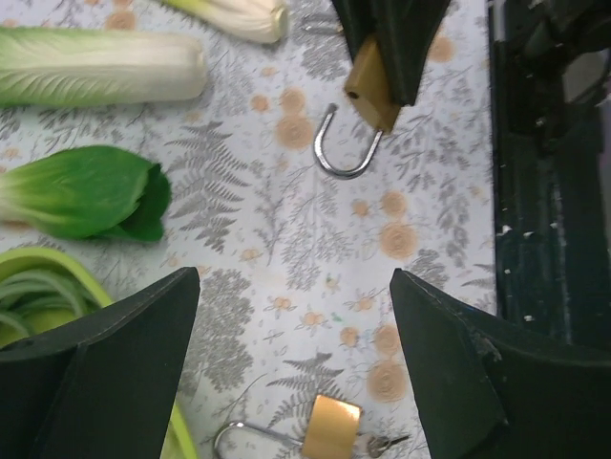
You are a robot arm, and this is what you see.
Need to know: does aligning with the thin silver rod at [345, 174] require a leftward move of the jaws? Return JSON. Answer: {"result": false}
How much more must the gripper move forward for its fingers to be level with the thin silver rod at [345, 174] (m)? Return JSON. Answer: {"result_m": 0.241}
